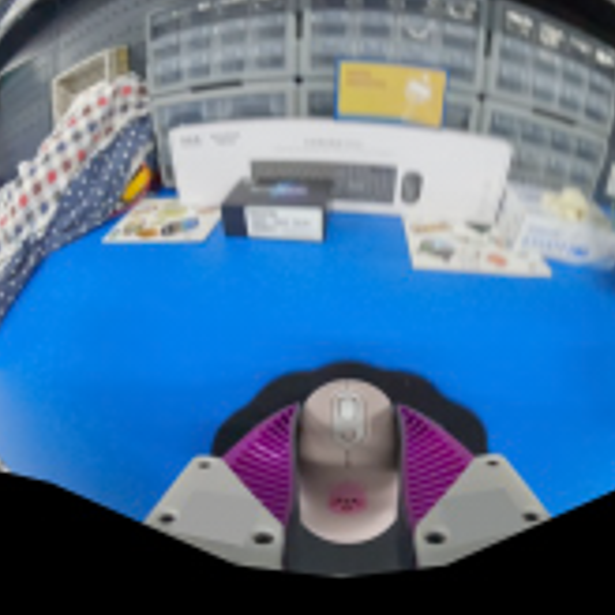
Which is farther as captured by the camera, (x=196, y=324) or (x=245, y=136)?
(x=245, y=136)

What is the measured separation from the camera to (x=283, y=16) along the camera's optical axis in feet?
1.14

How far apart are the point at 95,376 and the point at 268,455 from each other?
0.27 meters

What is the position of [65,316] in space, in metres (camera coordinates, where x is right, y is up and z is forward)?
(-0.324, -0.021, 0.344)

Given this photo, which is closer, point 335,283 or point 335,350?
point 335,350

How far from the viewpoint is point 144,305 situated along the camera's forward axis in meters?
0.36

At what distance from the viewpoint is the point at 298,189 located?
0.44 metres

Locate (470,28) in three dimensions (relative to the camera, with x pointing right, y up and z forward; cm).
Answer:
(23.0, 41.2, 30.1)

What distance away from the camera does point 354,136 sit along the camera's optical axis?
41.2 cm

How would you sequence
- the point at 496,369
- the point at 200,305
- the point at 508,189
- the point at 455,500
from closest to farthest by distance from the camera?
the point at 455,500 → the point at 496,369 → the point at 200,305 → the point at 508,189

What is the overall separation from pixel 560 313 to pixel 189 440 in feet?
1.38

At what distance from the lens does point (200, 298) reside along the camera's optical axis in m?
0.36

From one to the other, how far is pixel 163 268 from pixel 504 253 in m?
0.47

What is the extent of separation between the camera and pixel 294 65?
405 mm

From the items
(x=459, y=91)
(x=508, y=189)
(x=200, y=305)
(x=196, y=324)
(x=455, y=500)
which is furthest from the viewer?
(x=508, y=189)

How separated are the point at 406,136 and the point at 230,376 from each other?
1.240 feet

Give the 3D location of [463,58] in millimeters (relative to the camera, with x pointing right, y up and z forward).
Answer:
(225, 372, 342)

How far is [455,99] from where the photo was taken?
39.1 cm

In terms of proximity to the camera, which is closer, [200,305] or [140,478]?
[140,478]

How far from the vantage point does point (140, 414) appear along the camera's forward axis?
25.3 cm

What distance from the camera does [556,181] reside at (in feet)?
1.45

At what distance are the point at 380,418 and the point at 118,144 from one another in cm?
62.8

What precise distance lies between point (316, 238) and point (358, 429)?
0.33m
